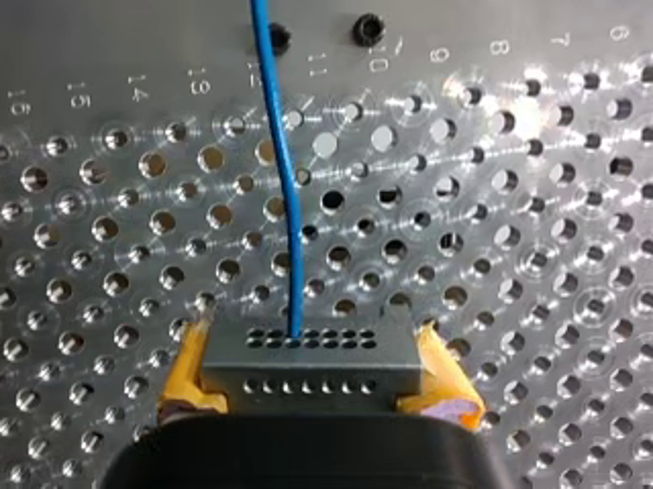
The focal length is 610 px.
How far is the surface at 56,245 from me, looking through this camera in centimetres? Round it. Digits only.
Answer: 21
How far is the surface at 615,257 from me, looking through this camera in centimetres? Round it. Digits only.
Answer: 23
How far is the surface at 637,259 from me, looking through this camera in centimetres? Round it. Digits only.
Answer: 23
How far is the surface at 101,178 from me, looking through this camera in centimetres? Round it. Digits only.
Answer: 21
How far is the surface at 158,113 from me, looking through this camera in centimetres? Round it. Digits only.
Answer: 21
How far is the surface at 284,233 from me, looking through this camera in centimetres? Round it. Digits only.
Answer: 22
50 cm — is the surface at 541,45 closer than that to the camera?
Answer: yes
